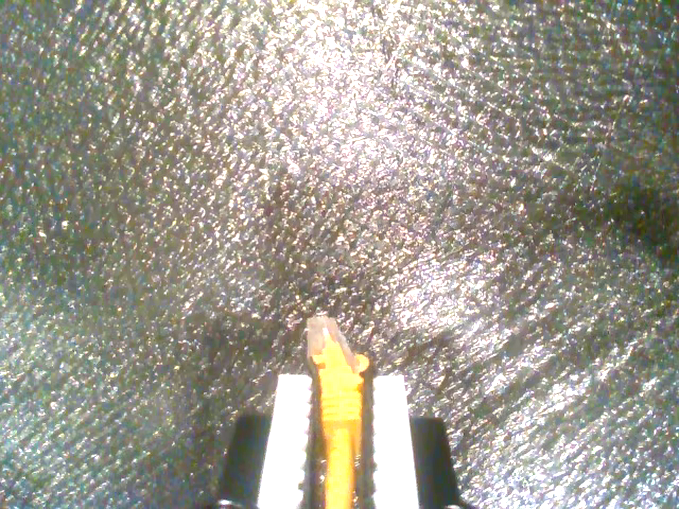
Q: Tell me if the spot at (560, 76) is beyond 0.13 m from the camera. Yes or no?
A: yes
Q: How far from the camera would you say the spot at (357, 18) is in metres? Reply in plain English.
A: 0.283 m.
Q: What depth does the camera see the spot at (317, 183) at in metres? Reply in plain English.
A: That's 0.280 m.
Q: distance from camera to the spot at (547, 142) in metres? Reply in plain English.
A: Around 0.277 m.
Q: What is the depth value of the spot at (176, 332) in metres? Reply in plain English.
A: Approximately 0.279 m.
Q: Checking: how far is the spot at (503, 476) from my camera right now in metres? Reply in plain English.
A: That's 0.267 m.
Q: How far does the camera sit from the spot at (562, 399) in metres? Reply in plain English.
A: It's 0.269 m away.
